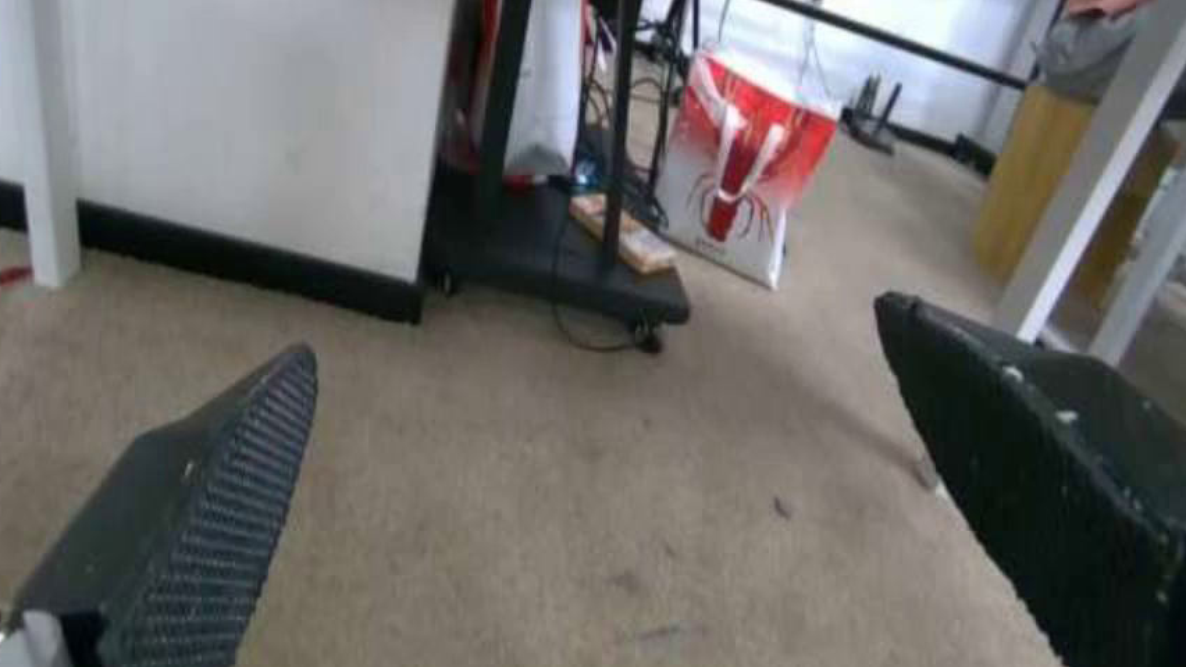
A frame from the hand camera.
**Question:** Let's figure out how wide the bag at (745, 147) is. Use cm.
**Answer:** around 26 cm

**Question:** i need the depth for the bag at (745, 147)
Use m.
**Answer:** around 1.27 m

